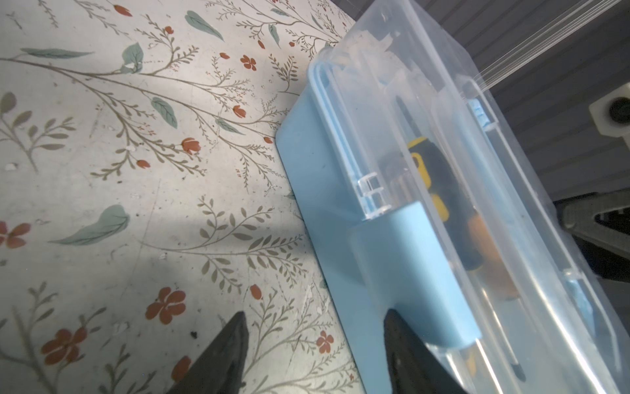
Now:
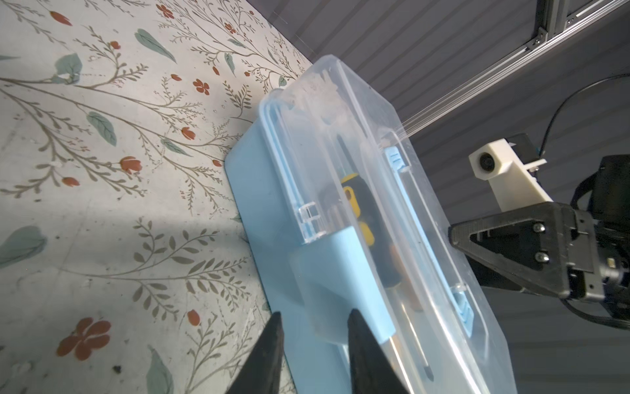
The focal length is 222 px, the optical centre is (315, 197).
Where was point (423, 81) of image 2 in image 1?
[499, 22]
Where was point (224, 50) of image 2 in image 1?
[268, 22]
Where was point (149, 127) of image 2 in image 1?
[204, 108]
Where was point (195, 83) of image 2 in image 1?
[242, 59]
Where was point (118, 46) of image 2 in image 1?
[171, 31]
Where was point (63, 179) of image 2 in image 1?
[137, 162]
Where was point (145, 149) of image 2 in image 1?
[202, 130]
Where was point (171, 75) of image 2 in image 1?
[220, 54]
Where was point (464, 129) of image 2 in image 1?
[558, 77]
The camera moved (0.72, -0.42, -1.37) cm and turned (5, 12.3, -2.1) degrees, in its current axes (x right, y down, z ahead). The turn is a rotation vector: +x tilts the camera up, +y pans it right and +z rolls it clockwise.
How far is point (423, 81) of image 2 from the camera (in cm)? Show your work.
In image 1: (499, 22)
Lens distortion: small, but non-square pixels can throw off triangulation
Depth ≈ 63.7 cm
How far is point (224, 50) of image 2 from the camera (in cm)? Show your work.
In image 1: (268, 22)
Lens distortion: small, but non-square pixels can throw off triangulation
Depth ≈ 27.0 cm
